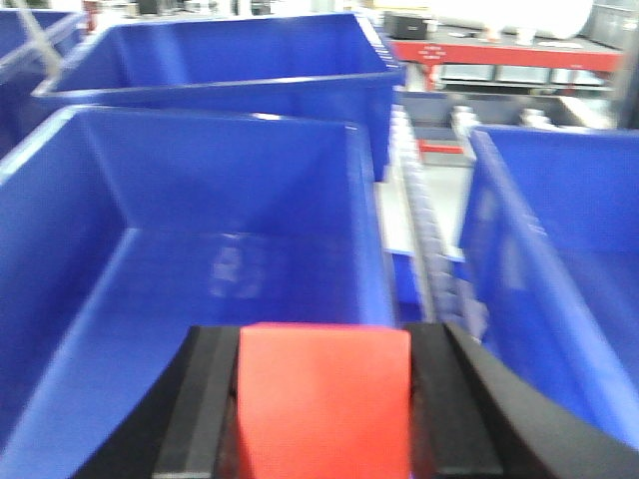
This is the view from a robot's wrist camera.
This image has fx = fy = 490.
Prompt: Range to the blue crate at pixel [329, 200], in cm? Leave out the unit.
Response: 63.6

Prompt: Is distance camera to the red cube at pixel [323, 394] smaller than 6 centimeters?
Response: no

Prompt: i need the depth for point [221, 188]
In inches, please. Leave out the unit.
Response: 25.0

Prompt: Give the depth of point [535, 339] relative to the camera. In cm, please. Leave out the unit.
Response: 42.2

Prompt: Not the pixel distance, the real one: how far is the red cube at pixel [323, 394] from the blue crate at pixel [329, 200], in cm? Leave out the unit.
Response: 54.6

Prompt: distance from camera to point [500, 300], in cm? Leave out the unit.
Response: 51.8

